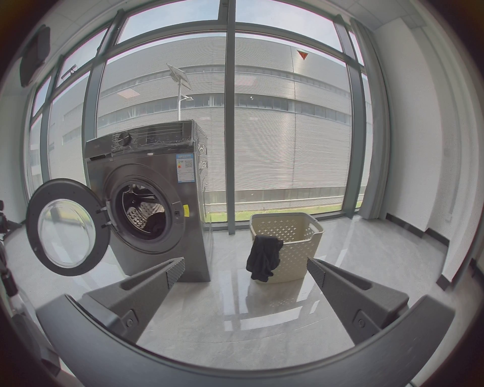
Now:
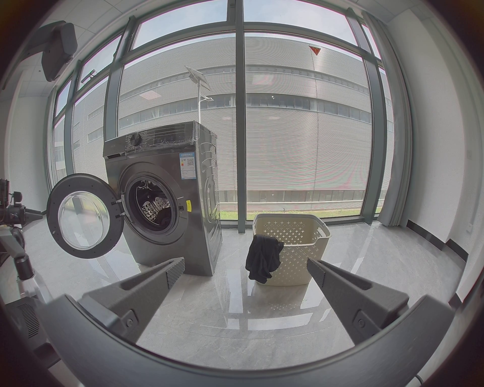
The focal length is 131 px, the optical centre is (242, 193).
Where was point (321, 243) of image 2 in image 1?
[315, 238]
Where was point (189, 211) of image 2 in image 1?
[186, 216]
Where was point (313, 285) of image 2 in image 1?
[310, 278]
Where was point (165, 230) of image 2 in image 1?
[159, 237]
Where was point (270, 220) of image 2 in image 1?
[264, 220]
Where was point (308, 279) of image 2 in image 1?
[304, 273]
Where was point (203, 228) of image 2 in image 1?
[201, 232]
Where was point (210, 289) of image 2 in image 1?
[210, 294]
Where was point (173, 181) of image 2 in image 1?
[168, 184]
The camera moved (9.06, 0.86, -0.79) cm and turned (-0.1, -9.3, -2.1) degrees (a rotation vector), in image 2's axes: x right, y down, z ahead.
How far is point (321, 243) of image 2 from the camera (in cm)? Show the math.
Same point in image 1: (315, 238)
Lens distortion: too large to triangulate
Estimated depth ≈ 52.4 cm
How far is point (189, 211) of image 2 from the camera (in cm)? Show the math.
Same point in image 1: (186, 216)
Lens distortion: small
Corrected for the turn = (186, 216) rotated by (0.1, 9.3, 2.1) degrees = (209, 213)
Parallax in x = 209 - 189 = 20 px
Pixels from centre = 209 - 242 = -33 px
Depth = (focal length · move right - pixels from centre · move ahead) / parallax = (131 · 9.06 - (-33) · (-0.79)) / 20 = (1186.86 - 26.07) / 20 = 1160.79 / 20 = 58.0 cm
